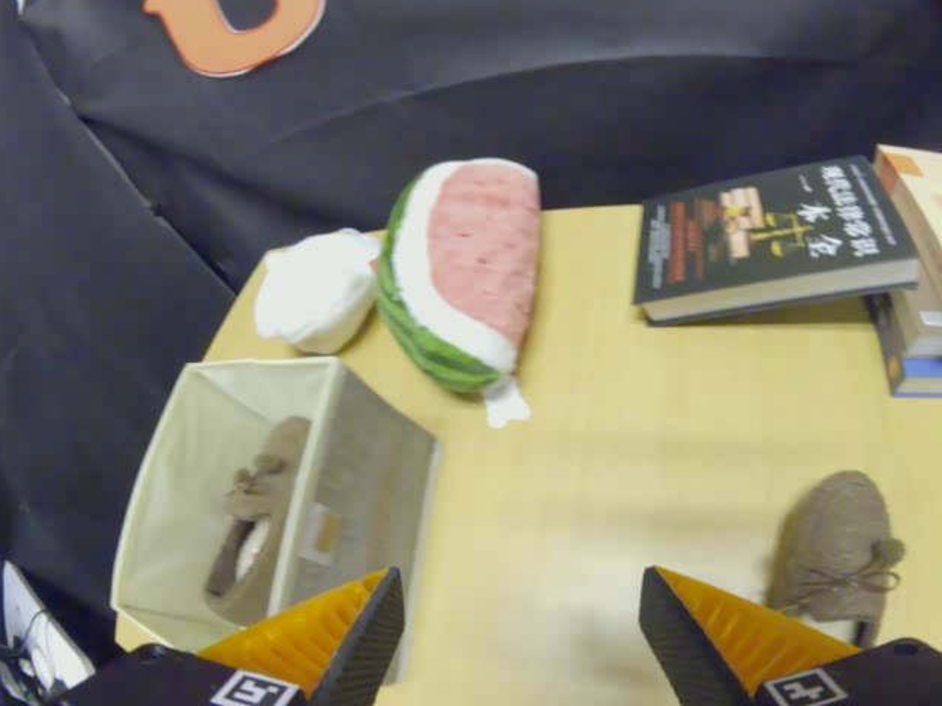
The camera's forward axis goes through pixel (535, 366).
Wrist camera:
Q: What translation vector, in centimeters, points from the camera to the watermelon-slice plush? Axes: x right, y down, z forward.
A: (-6.6, -15.8, 43.0)
